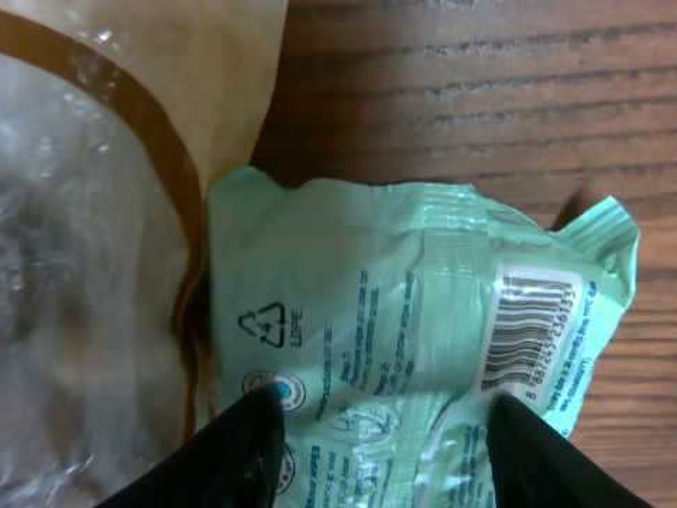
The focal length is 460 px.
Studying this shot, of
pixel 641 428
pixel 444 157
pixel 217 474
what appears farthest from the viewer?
pixel 641 428

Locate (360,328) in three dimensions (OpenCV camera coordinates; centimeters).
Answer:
(0.4, 1.3, 8.0)

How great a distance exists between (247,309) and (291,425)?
0.025m

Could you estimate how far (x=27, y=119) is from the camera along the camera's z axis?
0.215ft

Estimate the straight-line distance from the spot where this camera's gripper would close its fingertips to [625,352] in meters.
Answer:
0.066

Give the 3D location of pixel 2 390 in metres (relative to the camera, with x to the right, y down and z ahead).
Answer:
(-0.053, 0.022, 0.077)

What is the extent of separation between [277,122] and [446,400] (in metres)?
0.062

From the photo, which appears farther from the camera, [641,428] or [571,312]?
[641,428]

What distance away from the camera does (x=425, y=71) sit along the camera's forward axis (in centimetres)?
8.4

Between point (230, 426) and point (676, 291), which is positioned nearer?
point (230, 426)

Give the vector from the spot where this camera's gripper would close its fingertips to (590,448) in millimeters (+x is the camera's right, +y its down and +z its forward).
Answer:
(61, 20, 25)

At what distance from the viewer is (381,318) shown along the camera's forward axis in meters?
0.079

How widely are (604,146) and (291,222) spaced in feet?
0.214

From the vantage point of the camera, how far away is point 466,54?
0.083m

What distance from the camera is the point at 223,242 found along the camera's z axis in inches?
3.05

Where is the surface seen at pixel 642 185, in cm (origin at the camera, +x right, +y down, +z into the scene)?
(6.5, -1.5, 9.2)

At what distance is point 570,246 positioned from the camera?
0.086m

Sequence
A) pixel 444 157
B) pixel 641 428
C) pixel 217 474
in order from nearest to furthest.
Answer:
1. pixel 217 474
2. pixel 444 157
3. pixel 641 428

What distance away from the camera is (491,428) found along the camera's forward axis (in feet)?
0.303

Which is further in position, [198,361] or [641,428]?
[641,428]

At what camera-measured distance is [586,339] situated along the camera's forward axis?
0.271ft

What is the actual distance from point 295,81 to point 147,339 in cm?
5.2

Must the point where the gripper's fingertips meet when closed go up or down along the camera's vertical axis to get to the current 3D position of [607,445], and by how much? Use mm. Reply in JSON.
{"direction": "down", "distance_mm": 19}

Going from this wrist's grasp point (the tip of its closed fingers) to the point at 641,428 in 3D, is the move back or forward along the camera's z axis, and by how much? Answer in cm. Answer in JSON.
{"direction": "forward", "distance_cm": 2.2}

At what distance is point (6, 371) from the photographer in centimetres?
7.7

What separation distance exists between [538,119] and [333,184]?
42 mm
